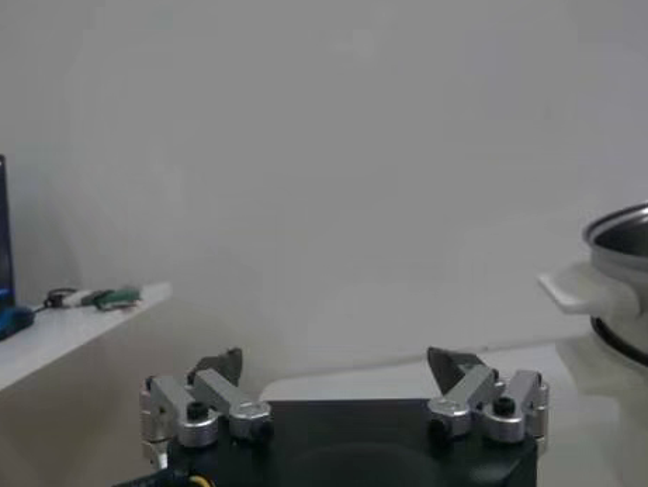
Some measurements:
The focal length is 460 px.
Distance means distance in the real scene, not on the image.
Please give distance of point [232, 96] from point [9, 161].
17.4 in
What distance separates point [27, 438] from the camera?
35.7 in
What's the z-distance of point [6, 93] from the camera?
31.2 in
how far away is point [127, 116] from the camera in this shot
29.9 in
